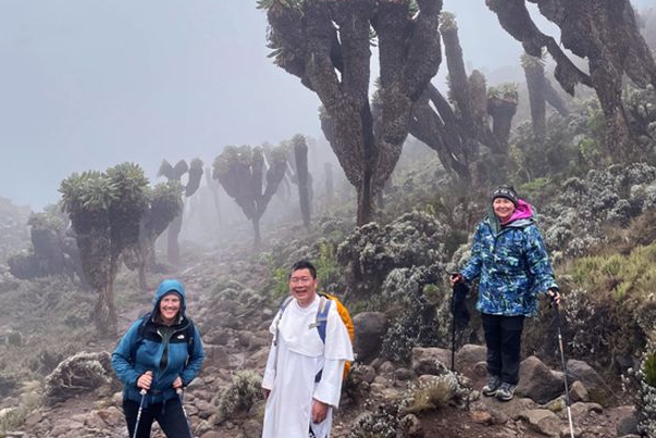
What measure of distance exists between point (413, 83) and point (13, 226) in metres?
49.2

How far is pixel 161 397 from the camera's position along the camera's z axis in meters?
3.90

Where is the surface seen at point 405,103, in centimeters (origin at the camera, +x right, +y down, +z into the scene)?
(246, -369, 1446)

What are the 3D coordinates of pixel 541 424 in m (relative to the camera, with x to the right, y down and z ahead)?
(2.13, 2.05, 4.66)

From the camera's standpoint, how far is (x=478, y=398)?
17.0 feet

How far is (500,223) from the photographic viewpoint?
487 centimetres

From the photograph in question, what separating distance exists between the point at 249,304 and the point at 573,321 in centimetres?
1034

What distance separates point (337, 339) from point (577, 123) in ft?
69.6

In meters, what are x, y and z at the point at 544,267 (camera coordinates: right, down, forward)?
(2.17, 0.49, 4.64)

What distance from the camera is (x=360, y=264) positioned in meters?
11.5

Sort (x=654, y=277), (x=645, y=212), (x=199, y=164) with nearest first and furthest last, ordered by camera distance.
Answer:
(x=654, y=277) → (x=645, y=212) → (x=199, y=164)

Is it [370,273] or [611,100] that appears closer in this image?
[370,273]

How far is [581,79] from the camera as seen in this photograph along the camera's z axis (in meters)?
15.3

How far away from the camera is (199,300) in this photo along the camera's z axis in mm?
20489

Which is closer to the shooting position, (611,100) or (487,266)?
(487,266)

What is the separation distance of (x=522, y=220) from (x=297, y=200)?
49758 millimetres

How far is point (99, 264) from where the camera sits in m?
16.4

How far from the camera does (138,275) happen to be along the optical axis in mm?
25764

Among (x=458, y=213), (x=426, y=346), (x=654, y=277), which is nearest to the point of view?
(x=654, y=277)

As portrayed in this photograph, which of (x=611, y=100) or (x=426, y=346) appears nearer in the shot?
(x=426, y=346)

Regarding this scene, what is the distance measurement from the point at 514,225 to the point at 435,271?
4925 millimetres

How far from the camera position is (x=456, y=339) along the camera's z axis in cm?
756

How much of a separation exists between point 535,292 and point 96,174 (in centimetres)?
1683
